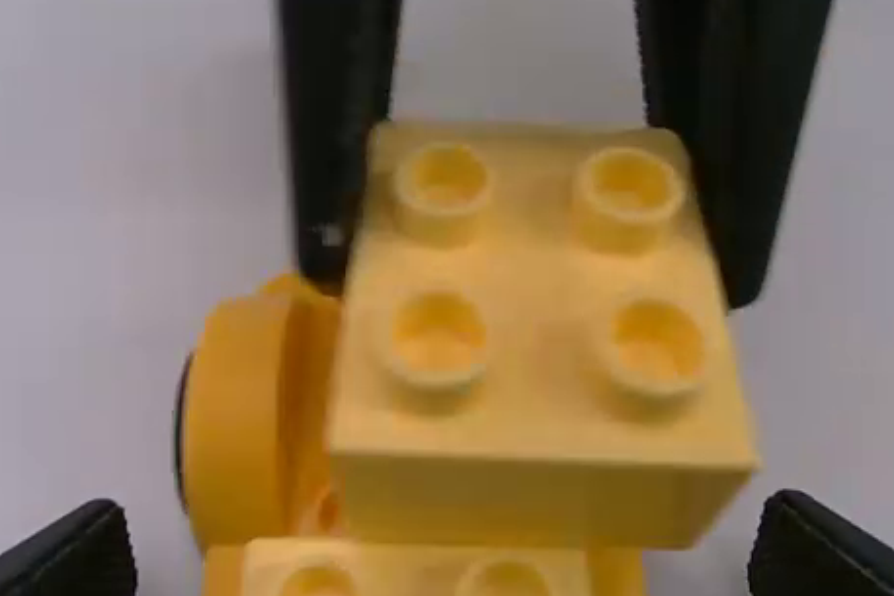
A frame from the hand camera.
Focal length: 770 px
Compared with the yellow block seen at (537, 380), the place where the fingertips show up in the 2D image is lower.
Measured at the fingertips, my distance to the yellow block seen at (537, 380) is 0.042 m.
